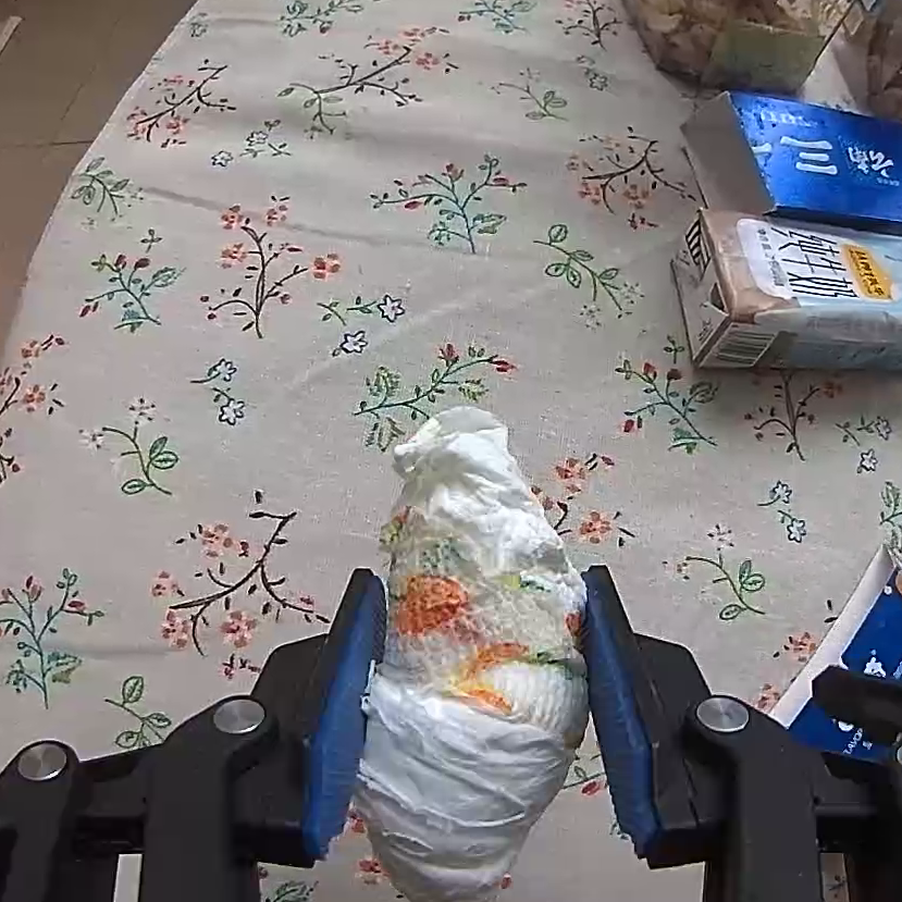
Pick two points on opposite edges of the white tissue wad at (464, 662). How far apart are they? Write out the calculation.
Real size ≈ 3.0 cm
Opposite edges: (385, 654), (584, 676)
Size in the image = √((584 - 385)² + (676 - 654)²) = 200 px
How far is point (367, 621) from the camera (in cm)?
9.9
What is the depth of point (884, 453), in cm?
23.8
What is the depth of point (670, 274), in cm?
25.1
